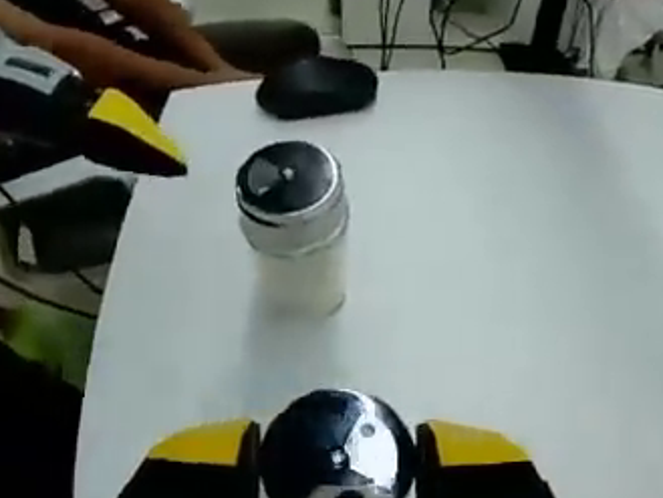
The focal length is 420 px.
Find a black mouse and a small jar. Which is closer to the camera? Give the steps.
Black mouse: at (313, 85), depth ≈ 33.4 cm
Small jar: at (291, 196), depth ≈ 16.3 cm
Comparison: 16.3 < 33.4
Closer to the camera: small jar
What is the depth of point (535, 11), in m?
1.469
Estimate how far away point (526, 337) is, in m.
0.214
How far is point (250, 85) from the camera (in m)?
0.371
